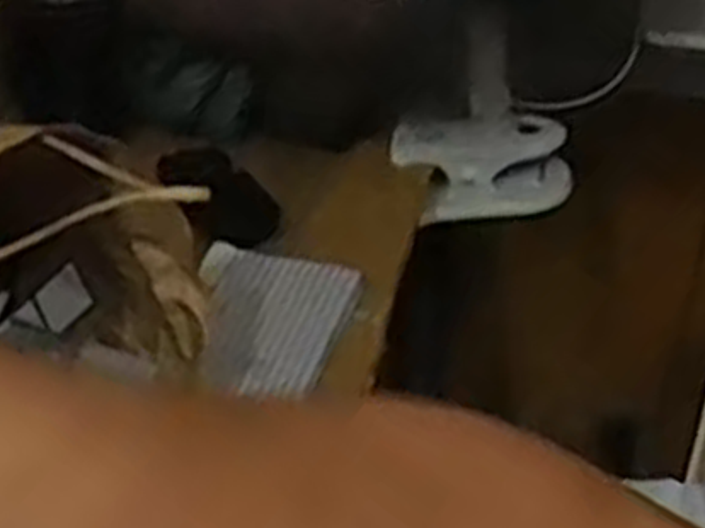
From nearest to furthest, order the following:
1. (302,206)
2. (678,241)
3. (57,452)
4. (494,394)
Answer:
(57,452), (302,206), (678,241), (494,394)

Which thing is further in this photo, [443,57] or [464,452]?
[443,57]

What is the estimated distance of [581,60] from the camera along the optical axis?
3.169ft

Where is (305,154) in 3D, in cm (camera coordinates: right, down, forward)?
(-3.5, -8.1, 98.2)

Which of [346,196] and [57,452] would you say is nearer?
[57,452]

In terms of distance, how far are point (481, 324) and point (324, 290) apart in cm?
55.7

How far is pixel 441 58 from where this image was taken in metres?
0.97

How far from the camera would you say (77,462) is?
0.23 meters

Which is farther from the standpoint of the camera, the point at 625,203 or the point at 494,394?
the point at 494,394

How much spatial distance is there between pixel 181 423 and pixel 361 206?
2.261ft

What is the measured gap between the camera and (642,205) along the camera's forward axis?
1227 millimetres

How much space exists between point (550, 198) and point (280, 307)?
291 mm

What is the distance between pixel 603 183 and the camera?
1.20 m

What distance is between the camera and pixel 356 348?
2.635 ft

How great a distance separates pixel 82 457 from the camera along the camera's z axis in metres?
0.23

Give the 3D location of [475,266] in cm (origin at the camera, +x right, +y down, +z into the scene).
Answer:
(12.1, 0.3, 129.4)

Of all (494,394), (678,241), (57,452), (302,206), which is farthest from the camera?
(494,394)

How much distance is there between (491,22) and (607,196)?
0.34 metres

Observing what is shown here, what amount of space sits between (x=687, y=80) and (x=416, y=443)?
2.502 feet

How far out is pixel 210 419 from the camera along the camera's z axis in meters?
0.25

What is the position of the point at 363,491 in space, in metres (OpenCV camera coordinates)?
(0.002, 0.045, 0.263)

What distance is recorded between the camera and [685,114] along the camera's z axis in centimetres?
103.4

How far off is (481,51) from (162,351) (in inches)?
14.22
